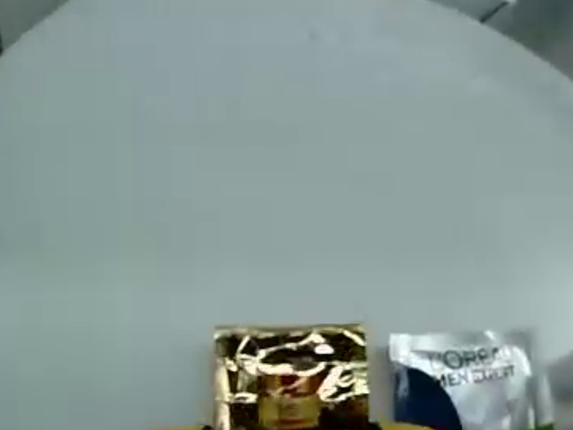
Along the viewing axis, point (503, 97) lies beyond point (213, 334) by 10.4 inches.
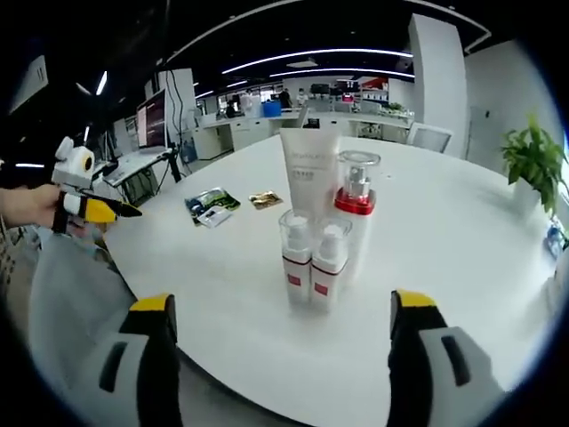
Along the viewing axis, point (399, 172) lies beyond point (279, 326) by 13.4 inches.
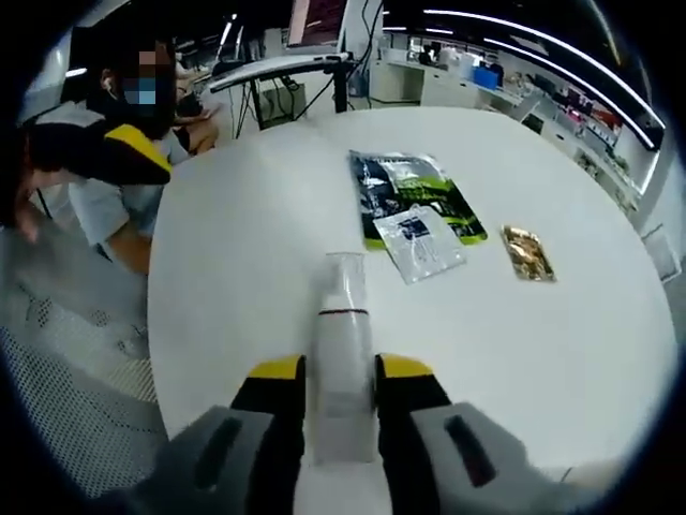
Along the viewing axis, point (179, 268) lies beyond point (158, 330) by 1.5 inches.
